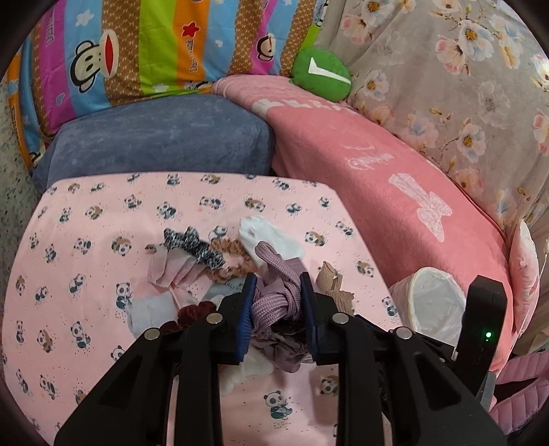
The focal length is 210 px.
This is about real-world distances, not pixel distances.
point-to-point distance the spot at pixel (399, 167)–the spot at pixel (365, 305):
50 cm.
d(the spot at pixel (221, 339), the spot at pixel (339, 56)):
135 cm.
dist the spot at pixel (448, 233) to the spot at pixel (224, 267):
55 cm.
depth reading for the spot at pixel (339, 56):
89 cm.
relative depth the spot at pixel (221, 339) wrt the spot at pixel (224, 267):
-20 cm.
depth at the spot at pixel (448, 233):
43 cm.
